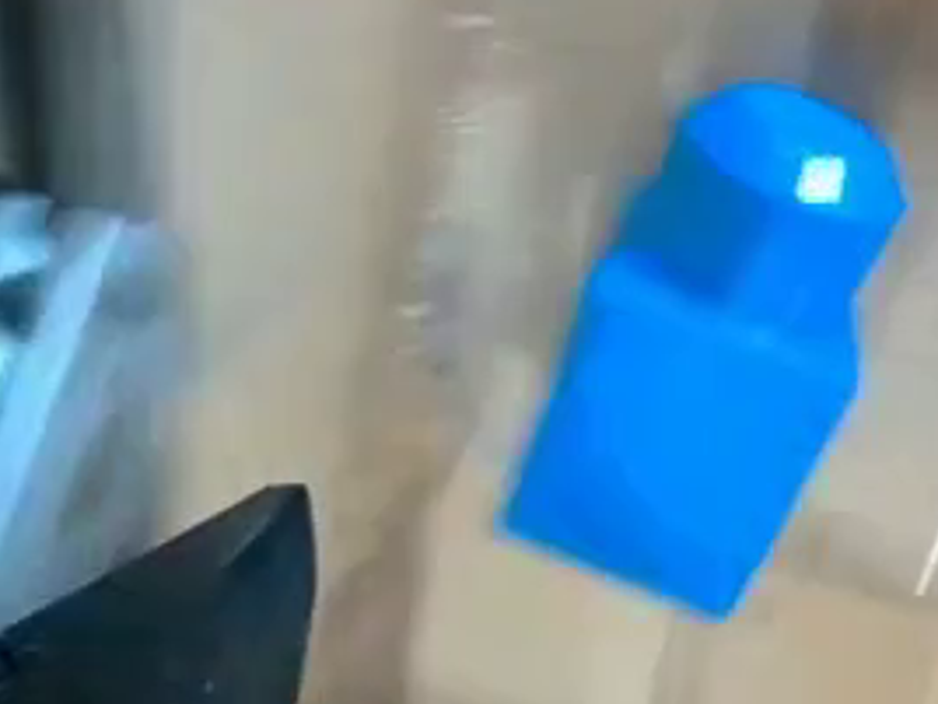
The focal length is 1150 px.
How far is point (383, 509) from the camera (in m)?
0.194
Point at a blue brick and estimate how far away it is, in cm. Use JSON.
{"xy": [708, 394], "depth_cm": 12.8}
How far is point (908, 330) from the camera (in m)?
0.159
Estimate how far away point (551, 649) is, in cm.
20.3
